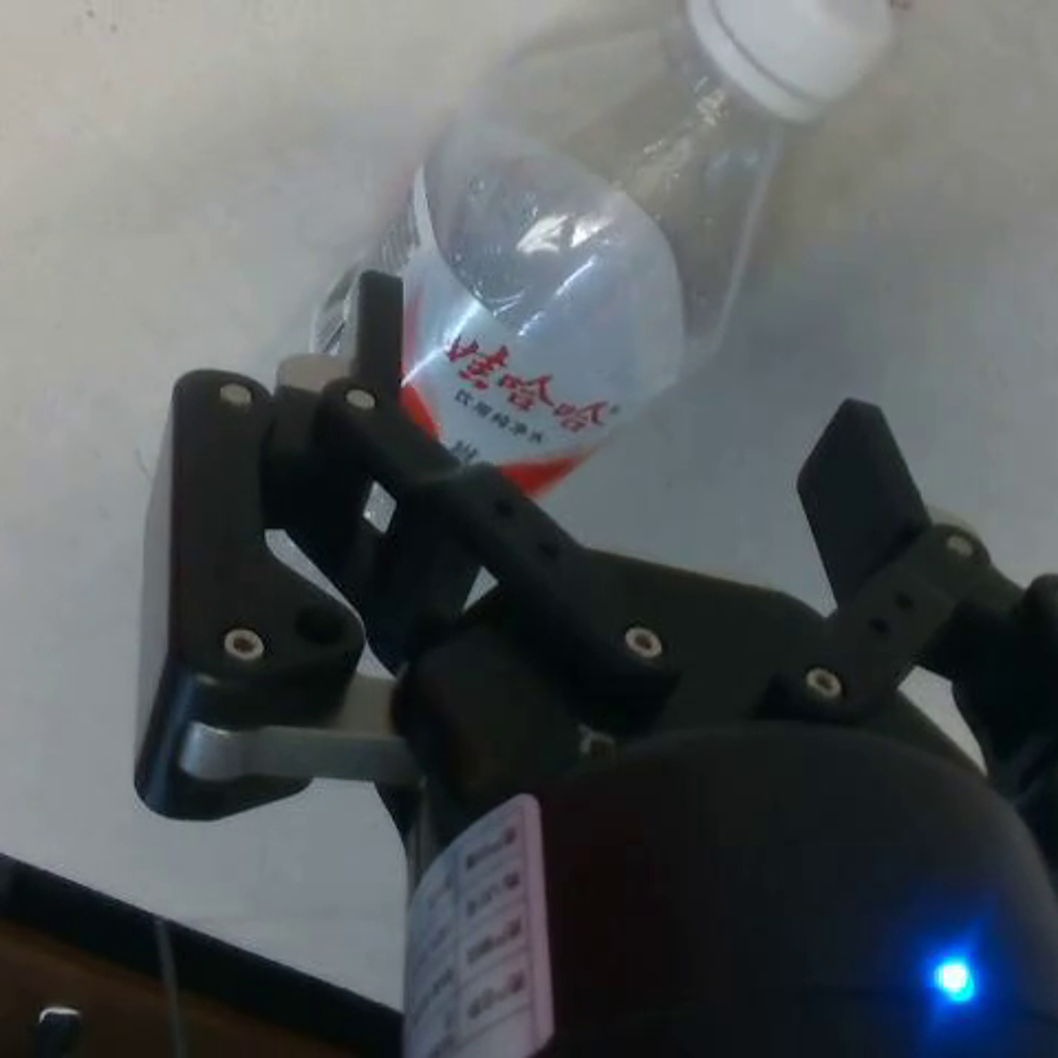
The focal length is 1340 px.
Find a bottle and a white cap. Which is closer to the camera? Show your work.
Bottle: pixel (569, 236), depth ≈ 24.3 cm
White cap: pixel (794, 54), depth ≈ 21.5 cm
Compare the depths: 21.5 < 24.3
Closer to the camera: white cap
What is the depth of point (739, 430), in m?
0.35
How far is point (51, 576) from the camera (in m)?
0.44
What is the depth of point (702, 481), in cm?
37.0
